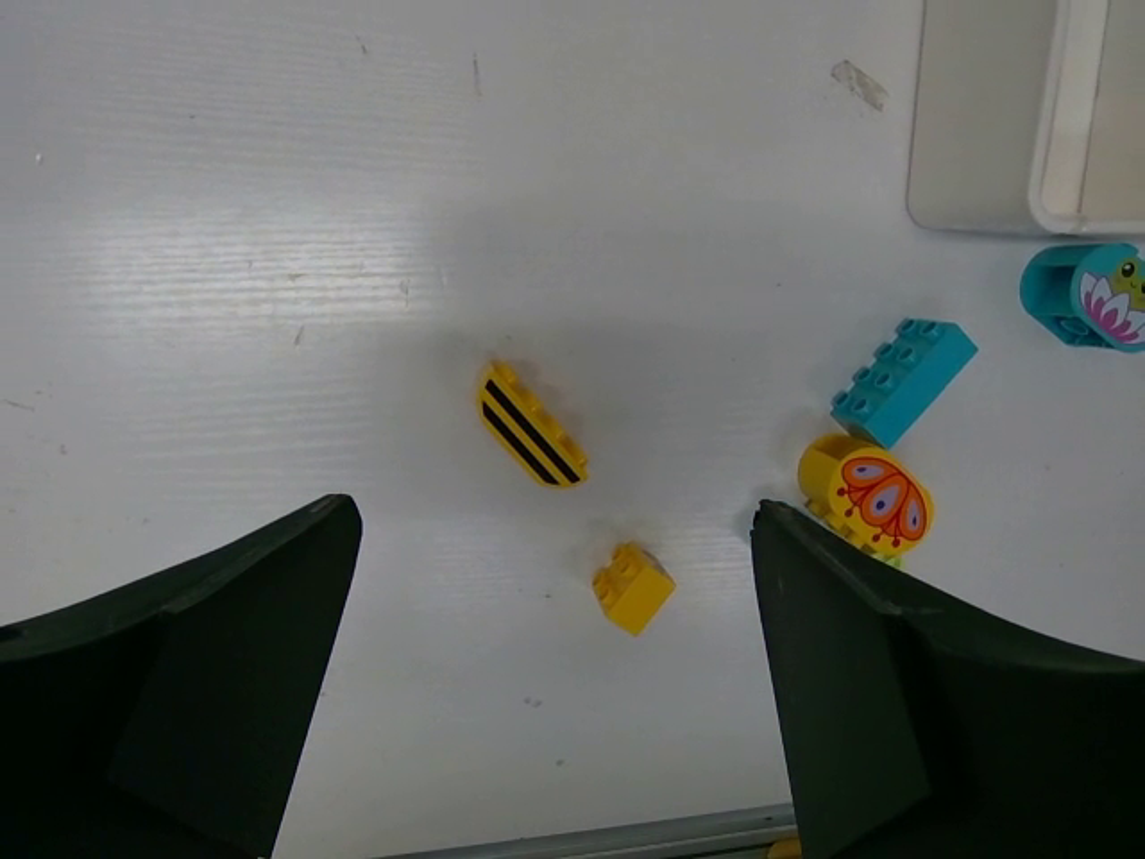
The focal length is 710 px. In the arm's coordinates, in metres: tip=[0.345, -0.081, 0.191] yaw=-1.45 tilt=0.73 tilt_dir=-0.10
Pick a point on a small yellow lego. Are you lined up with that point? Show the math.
Small yellow lego: pixel (634, 586)
Spot straight below the gripper: (492, 413)
Offset right in the picture ≈ 0.063 m
Offset up in the picture ≈ -0.081 m
Picture right, in the arm's axes = (cos(yaw), sin(yaw)) = (cos(-1.45), sin(-1.45)) = (0.121, -0.993)
Picture up, in the arm's axes = (-sin(yaw), cos(yaw)) = (0.993, 0.121)
Move = offset right × picture right + offset up × picture up = 0.063 × (0.121, -0.993) + (-0.081) × (0.993, 0.121) = (-0.073, -0.072) m
Goal = tip + move = (0.345, -0.081) + (-0.073, -0.072) = (0.272, -0.153) m
Length of the move = √((-0.073)² + (-0.072)²) = 0.103 m
Lined up (within 0.02 m)? 0.103 ≥ 0.02, so no
